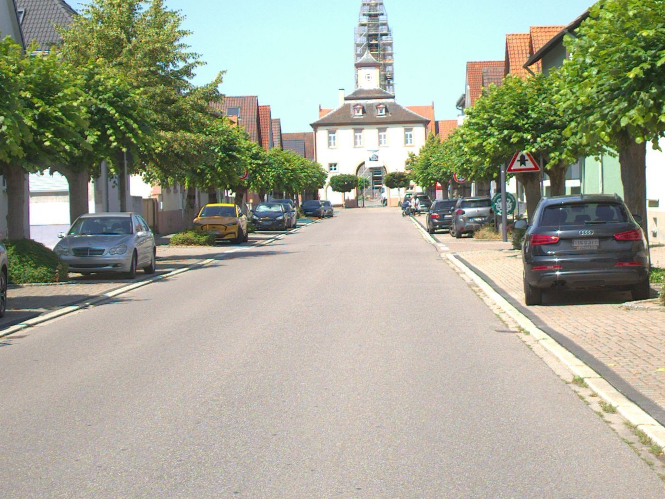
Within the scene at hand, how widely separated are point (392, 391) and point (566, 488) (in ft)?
14.6

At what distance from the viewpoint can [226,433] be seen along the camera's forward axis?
10.7 metres

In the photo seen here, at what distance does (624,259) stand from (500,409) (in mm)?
11671

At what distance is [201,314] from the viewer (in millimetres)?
23214

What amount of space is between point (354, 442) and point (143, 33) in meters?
36.6

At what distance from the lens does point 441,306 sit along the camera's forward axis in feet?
80.1

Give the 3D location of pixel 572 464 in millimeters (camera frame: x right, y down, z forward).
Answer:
(1431, 1272, 9813)

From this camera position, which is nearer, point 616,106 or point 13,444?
point 13,444

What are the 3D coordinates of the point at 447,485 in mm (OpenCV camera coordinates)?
(624, 1272, 8928)

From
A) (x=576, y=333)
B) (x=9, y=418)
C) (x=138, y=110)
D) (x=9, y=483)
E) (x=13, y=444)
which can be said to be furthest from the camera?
(x=138, y=110)

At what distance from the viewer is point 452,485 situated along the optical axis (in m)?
8.90

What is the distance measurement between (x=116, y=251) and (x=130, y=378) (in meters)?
20.3

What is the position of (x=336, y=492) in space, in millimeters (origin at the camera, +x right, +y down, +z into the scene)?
(23, 1266, 8624)

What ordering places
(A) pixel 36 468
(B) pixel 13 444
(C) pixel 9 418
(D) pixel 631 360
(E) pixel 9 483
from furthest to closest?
(D) pixel 631 360
(C) pixel 9 418
(B) pixel 13 444
(A) pixel 36 468
(E) pixel 9 483

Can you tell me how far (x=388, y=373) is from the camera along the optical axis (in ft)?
48.0

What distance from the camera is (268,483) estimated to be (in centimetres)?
875

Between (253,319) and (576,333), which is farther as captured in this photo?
(253,319)

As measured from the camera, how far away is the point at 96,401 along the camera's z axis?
41.8 ft

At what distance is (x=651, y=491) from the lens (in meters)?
8.85

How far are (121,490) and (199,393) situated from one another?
4310mm

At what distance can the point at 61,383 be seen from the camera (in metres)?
14.5

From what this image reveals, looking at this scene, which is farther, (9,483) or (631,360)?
(631,360)

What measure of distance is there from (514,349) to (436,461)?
771cm
